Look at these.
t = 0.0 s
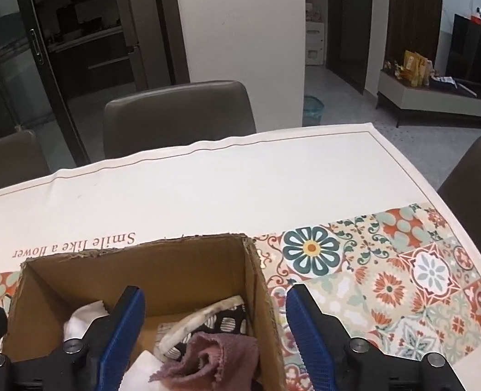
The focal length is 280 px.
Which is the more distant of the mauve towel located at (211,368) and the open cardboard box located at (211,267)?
The open cardboard box
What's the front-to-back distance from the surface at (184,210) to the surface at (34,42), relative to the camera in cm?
Approximately 53.7 centimetres
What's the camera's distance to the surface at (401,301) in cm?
Approximately 34.0 centimetres
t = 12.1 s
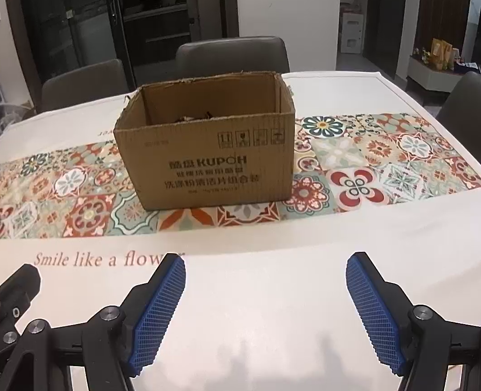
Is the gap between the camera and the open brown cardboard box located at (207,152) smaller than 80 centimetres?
Yes
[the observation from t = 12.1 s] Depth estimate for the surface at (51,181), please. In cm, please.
Approximately 52.6 centimetres
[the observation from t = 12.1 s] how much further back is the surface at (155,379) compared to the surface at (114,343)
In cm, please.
Approximately 18.1 centimetres
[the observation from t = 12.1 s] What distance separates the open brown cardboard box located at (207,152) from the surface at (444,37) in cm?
Approximately 303.1 centimetres
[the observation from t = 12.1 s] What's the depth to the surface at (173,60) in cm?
Approximately 337.9 centimetres
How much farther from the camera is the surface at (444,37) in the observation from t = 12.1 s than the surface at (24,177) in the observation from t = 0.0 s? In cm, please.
131.0 centimetres
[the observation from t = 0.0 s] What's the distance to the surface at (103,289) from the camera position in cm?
Approximately 27.4 centimetres
